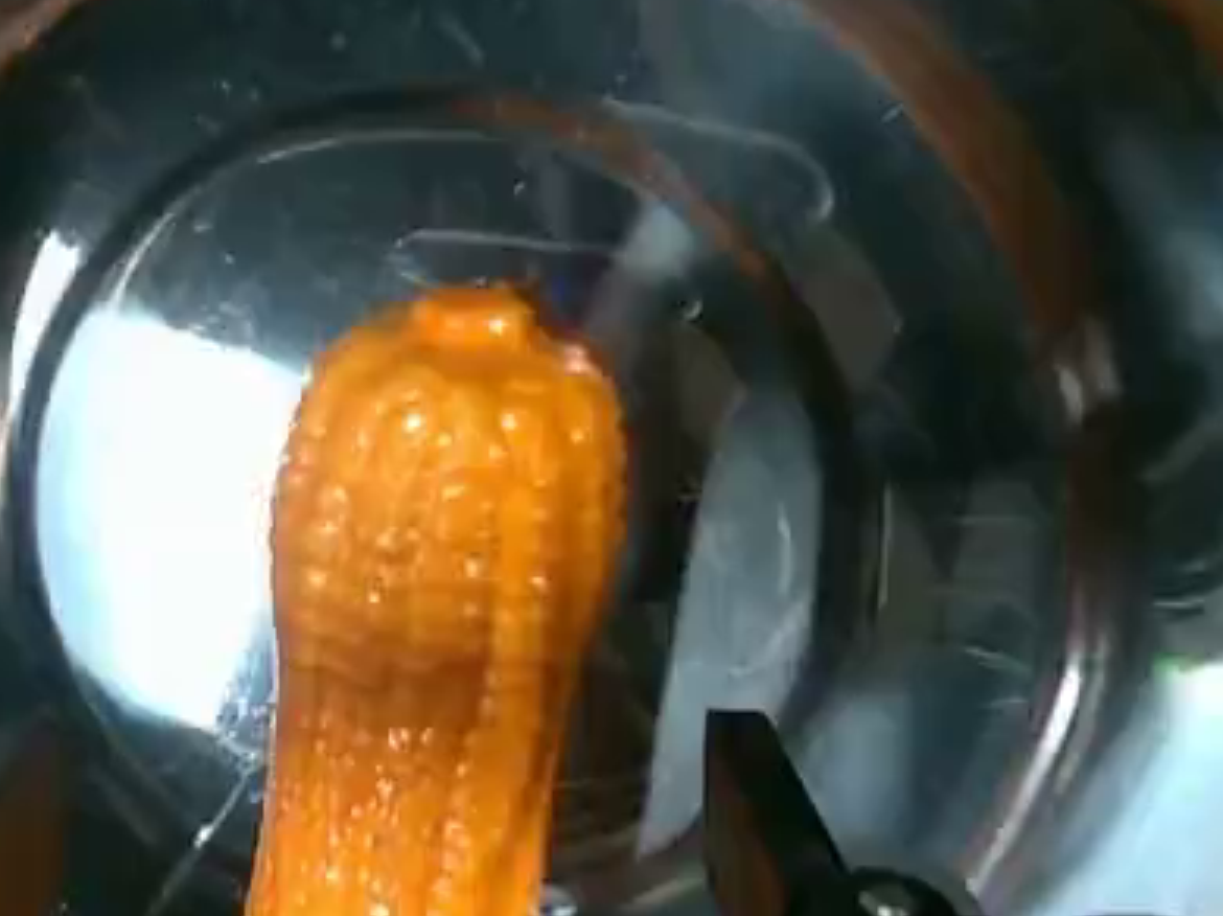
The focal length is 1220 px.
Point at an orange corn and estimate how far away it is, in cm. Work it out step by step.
Position in the image: (446, 487)
Edges: (281, 664), (572, 686)
Apparent size = sqrt((572 - 281)^2 + (686 - 664)^2) = 292 px
Real size ≈ 3.9 cm
Distance from the camera = focal length * real size / apparent size = 1220 * 3.9 / 292 = 16.3 cm
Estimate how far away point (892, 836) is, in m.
0.184
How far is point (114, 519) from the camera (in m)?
0.205
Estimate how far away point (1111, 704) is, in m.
0.176
